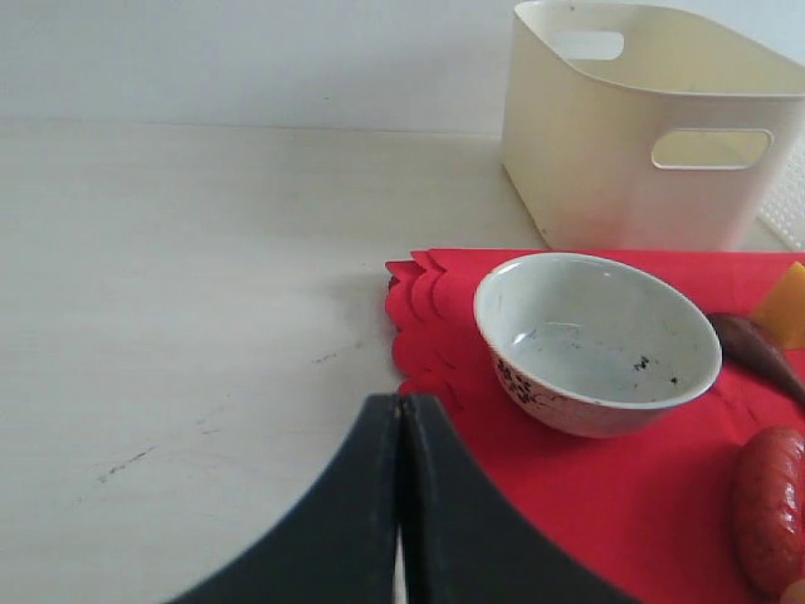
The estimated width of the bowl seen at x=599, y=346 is 4 in.
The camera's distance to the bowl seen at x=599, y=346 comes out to 15 in.
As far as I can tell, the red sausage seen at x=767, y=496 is 11 in from the camera.
